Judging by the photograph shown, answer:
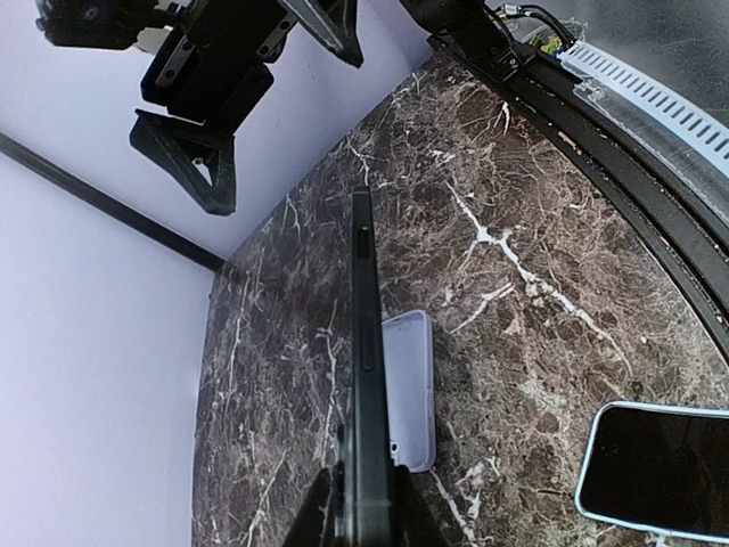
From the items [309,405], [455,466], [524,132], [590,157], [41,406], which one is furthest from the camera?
[41,406]

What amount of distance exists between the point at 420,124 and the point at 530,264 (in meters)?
0.31

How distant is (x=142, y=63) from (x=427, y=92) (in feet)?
1.76

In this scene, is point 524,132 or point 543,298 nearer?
point 543,298

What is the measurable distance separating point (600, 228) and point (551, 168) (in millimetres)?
88

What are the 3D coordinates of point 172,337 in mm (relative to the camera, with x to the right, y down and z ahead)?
(-386, 133, 757)

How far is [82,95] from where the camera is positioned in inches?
24.09

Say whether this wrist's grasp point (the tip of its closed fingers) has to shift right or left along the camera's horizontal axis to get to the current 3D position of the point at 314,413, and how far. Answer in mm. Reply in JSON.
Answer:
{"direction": "left", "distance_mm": 48}

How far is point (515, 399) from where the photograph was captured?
26.6cm

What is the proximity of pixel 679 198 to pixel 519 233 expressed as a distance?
5.78 inches

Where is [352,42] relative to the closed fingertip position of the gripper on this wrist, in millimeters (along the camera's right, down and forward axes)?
(-4, -153, 55)

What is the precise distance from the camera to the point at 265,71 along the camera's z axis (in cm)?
20.6

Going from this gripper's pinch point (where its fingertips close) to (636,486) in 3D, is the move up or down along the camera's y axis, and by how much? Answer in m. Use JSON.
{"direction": "down", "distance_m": 0.071}

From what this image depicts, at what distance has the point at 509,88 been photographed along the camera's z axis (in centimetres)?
42.1

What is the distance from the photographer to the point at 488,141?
41.0cm

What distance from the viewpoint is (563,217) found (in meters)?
0.30

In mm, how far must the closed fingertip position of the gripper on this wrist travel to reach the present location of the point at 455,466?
220

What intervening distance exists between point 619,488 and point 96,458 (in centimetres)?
68.5

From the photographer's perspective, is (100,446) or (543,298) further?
(100,446)

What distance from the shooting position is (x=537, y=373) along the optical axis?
10.33 inches

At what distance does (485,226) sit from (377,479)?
13.11 inches

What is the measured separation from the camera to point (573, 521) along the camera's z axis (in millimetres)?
191

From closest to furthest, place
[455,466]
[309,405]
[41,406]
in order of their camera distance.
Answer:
1. [455,466]
2. [309,405]
3. [41,406]

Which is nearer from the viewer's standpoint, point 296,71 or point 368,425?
point 368,425

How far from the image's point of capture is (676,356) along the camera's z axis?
189mm

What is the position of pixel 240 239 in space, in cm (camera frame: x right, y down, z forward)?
(-28.7, -8.7, 95.0)

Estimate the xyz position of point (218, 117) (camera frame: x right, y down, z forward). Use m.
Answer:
(-0.084, -0.096, 0.218)
